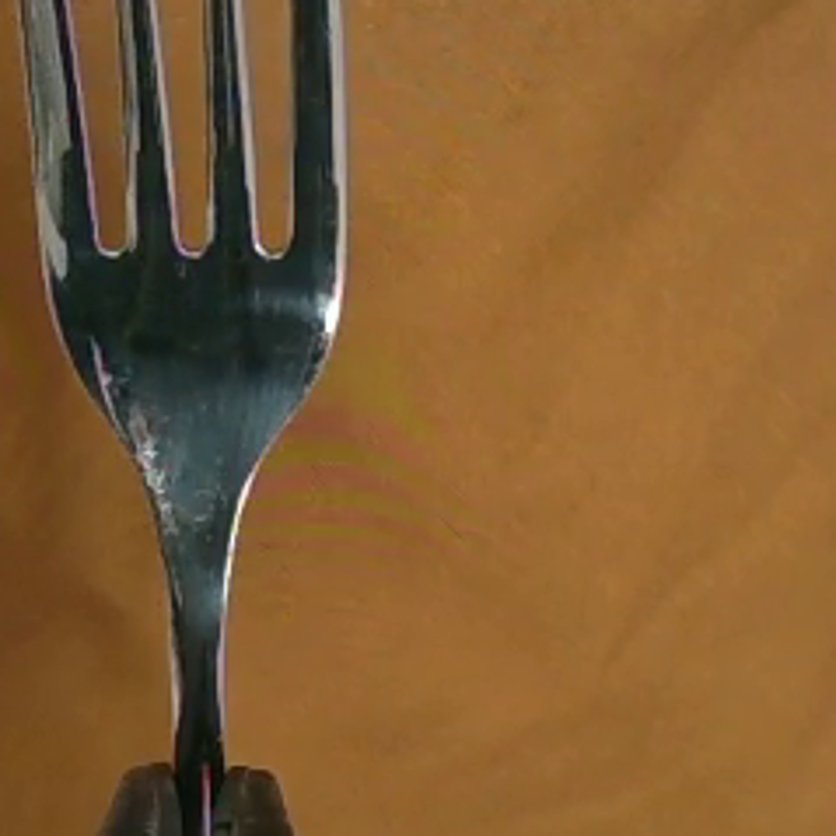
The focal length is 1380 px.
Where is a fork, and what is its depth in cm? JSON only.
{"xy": [197, 348], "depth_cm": 12.6}
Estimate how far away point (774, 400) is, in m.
0.193
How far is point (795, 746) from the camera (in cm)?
22.5
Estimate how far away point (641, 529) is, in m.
0.195
